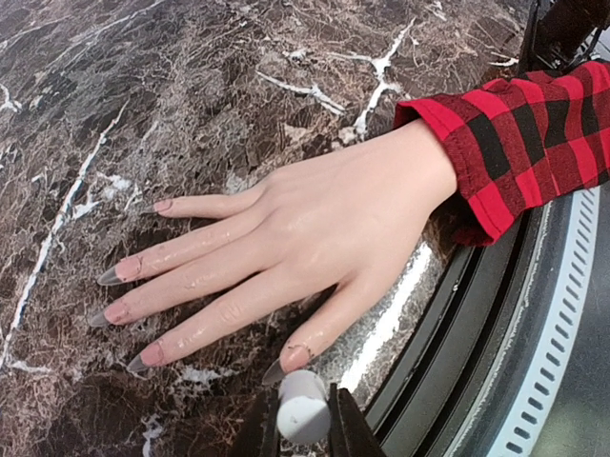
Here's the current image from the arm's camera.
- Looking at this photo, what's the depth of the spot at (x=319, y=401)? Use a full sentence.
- The camera is separated from the spot at (x=319, y=401) by 0.081 metres.
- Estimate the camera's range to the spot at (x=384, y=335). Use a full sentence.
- The distance from the camera to the spot at (x=384, y=335) is 0.167 metres.
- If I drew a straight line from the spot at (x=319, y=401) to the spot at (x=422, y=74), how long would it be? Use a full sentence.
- The spot at (x=319, y=401) and the spot at (x=422, y=74) are 0.254 metres apart.
